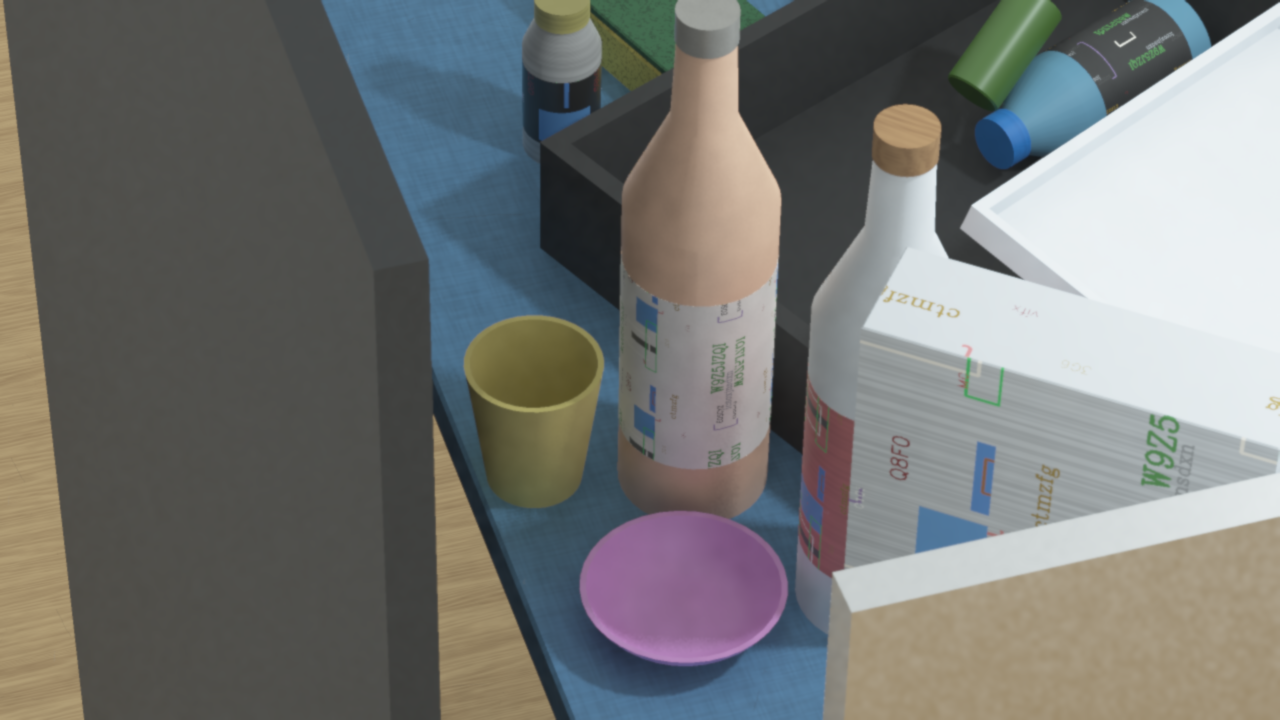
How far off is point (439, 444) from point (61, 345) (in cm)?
93.0

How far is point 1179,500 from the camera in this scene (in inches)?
60.00

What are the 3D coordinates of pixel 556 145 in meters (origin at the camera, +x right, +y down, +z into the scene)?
(-0.044, -0.112, 2.233)

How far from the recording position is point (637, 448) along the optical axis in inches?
83.41

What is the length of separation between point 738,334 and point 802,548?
11.0 centimetres

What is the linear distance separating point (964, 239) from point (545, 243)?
0.739 ft

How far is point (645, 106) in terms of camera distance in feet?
7.419

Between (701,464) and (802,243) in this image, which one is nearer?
(701,464)

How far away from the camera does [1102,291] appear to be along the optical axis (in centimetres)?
204.7

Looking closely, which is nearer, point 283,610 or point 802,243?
point 283,610

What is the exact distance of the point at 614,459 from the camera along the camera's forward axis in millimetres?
2171

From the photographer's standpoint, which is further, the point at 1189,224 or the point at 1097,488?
the point at 1189,224

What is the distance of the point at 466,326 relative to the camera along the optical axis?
88.23 inches

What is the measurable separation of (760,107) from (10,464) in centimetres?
126.7

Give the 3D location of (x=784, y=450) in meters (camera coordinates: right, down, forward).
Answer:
(0.074, 0.046, 2.178)

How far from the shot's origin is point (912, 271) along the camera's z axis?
71.24 inches

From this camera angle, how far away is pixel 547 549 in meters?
2.125

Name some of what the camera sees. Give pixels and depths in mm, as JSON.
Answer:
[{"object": "bottle", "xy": [1091, 78], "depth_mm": 2305}, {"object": "cup", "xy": [534, 406], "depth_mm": 2163}]
